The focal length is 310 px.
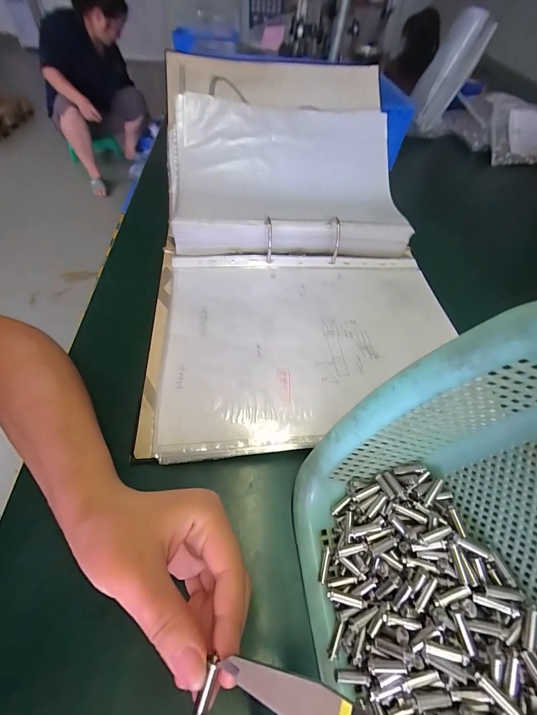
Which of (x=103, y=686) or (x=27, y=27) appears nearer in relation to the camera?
(x=103, y=686)

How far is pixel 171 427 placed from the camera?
25.4 cm

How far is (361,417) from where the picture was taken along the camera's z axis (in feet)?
0.62

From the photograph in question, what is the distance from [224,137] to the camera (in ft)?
1.40

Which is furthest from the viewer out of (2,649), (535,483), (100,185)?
(100,185)

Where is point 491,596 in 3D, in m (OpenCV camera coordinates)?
(0.122, 0.131, 0.171)

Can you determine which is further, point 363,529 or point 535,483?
point 363,529

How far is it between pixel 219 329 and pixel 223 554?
7.99 inches

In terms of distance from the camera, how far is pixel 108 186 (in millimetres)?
1472

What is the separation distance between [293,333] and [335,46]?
1.20m

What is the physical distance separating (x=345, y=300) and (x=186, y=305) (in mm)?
177

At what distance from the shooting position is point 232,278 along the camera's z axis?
0.36 meters

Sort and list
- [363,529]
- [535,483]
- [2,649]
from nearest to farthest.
[535,483] → [363,529] → [2,649]

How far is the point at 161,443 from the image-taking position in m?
0.25

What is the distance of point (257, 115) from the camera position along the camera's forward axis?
425 mm

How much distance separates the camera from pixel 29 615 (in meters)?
0.27

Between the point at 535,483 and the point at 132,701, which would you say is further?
the point at 132,701

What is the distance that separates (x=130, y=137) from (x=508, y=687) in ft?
6.24

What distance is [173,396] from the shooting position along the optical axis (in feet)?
0.88

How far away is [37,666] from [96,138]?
165.7 cm

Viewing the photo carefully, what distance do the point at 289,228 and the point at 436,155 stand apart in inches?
21.99

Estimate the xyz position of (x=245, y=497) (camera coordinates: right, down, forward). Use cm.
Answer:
(-1.8, 11.1, 24.8)

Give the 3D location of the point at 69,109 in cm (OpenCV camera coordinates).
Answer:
(-73.7, -92.1, 115.6)
